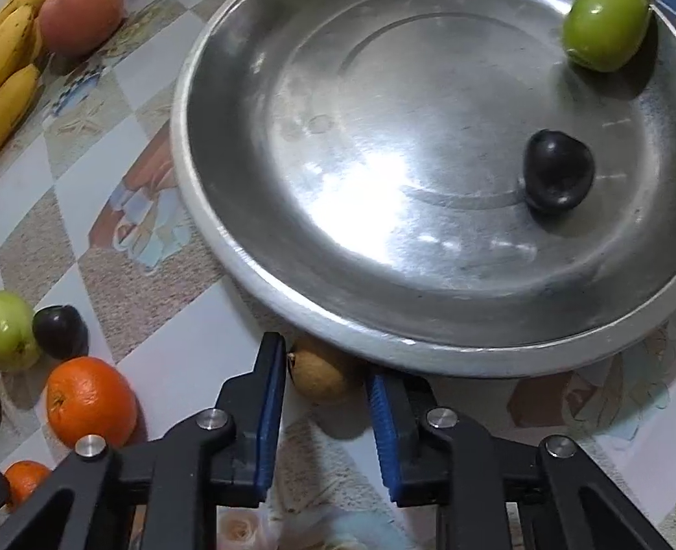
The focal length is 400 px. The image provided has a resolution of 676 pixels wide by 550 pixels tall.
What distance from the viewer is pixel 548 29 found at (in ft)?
0.488

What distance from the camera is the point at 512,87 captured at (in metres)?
0.146

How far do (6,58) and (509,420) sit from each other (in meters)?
0.377

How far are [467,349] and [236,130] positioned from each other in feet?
0.410

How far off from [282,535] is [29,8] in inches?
14.93

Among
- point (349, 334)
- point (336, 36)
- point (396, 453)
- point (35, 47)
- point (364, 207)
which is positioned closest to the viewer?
point (396, 453)

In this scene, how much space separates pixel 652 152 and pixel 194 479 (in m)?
0.189

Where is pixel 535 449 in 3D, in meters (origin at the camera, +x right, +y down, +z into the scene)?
(0.043, 0.039, 0.073)

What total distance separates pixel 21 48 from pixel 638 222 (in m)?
0.400

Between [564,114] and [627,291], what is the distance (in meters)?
0.081

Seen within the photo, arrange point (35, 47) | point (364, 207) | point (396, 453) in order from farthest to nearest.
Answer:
point (35, 47)
point (364, 207)
point (396, 453)

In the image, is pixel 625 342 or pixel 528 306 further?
pixel 528 306

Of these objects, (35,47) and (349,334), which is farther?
(35,47)

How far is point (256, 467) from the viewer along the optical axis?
7.1cm

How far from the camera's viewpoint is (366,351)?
0.097m

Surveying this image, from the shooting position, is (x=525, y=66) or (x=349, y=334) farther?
(x=525, y=66)

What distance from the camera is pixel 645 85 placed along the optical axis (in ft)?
0.410

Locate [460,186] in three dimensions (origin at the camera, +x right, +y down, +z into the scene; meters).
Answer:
(0.045, -0.032, 0.138)

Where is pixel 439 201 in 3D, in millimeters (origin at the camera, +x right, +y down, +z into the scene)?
(37, -26, 138)

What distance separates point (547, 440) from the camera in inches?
2.80

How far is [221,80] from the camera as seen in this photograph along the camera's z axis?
0.152 meters

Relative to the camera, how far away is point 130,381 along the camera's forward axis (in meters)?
0.144

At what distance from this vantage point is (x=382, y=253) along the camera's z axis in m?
0.137
